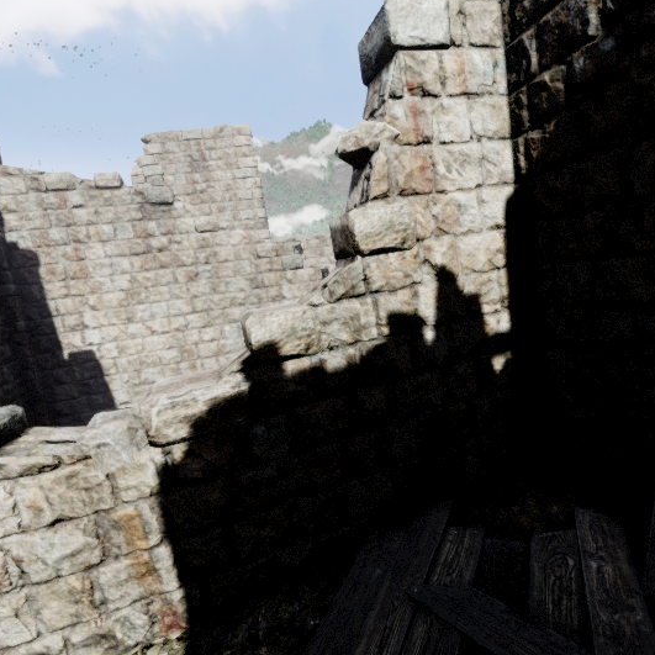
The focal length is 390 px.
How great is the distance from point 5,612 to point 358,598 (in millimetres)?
2933

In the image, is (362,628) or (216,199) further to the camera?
(216,199)

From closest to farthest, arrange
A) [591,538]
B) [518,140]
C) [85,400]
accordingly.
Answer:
[591,538]
[518,140]
[85,400]

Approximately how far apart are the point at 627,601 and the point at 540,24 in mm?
5077

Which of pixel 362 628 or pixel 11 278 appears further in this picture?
pixel 11 278

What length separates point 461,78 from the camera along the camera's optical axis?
13.8ft

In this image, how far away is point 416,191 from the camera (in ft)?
13.6

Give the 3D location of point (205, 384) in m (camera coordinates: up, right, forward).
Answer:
(-0.54, -1.14, 3.76)

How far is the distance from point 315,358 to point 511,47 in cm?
394

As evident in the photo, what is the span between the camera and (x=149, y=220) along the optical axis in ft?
39.1

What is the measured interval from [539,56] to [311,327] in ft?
11.6

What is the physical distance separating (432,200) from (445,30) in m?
1.68

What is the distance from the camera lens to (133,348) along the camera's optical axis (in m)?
12.0

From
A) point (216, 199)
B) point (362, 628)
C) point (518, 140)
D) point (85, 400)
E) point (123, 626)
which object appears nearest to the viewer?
point (362, 628)

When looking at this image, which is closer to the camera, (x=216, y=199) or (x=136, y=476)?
(x=136, y=476)

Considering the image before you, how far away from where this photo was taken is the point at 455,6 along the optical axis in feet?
13.6

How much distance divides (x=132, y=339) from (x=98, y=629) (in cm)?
948

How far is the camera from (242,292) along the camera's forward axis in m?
12.7

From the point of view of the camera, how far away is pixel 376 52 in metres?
4.27

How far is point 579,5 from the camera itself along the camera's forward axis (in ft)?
11.4

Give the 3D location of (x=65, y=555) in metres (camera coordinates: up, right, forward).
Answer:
(-1.95, -2.23, 3.44)

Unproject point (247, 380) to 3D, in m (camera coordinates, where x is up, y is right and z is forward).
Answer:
(-0.50, -0.75, 3.75)

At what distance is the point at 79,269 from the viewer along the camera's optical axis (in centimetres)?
1153
